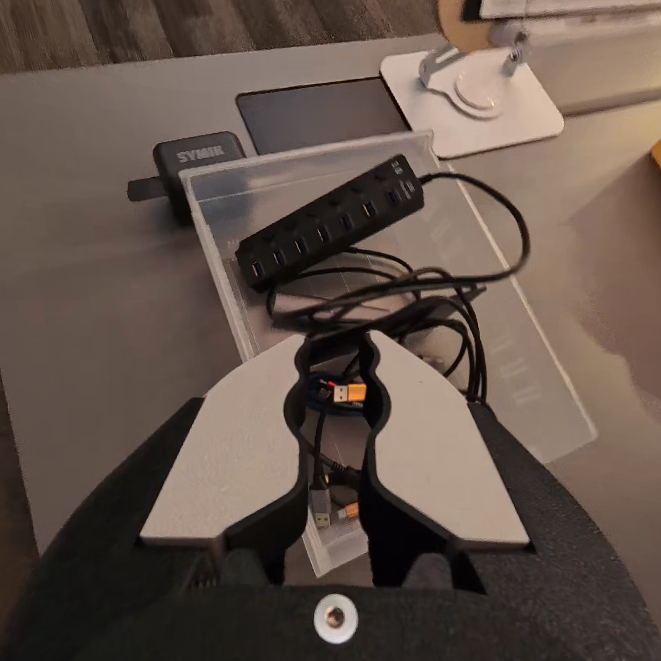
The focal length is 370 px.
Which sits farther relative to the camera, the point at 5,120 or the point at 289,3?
the point at 289,3

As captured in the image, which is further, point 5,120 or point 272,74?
point 272,74

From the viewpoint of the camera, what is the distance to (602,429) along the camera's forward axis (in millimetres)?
358

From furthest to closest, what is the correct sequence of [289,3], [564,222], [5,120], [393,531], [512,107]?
[289,3] > [512,107] > [564,222] > [5,120] > [393,531]

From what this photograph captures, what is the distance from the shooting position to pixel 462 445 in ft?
0.259

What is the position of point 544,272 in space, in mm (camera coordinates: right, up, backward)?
(246, 63, -423)

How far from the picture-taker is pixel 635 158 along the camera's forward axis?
52.0cm

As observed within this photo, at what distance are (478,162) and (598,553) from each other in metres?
0.497

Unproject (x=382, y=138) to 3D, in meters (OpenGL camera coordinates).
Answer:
(0.043, 0.153, -0.314)

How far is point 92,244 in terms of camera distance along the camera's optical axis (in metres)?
0.352

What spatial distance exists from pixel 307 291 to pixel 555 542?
322mm

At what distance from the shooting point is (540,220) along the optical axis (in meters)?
0.450

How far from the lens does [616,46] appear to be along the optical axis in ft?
1.999

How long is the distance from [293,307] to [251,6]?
1.819 meters

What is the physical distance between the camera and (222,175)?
0.284m

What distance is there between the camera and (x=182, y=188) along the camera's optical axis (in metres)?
0.328

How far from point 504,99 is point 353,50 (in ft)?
0.684
